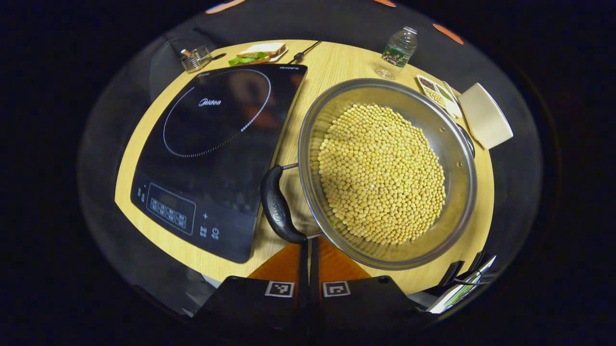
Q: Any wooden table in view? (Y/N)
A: Y
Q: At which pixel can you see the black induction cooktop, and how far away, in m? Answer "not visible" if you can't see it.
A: (216, 144), 0.161 meters
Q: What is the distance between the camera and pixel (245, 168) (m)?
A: 0.157 meters
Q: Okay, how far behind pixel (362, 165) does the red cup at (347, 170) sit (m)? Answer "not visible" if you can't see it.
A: not visible
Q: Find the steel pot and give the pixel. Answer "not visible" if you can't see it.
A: (385, 250)
